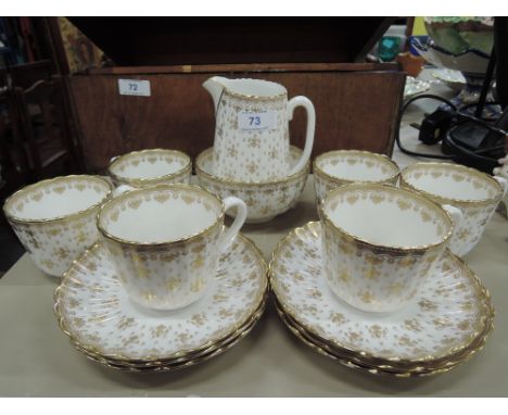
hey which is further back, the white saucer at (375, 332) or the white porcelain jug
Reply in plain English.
I think the white porcelain jug.
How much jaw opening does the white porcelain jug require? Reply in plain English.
Around 0.093 m across.
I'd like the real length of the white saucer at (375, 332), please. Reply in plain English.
Roughly 0.149 m.
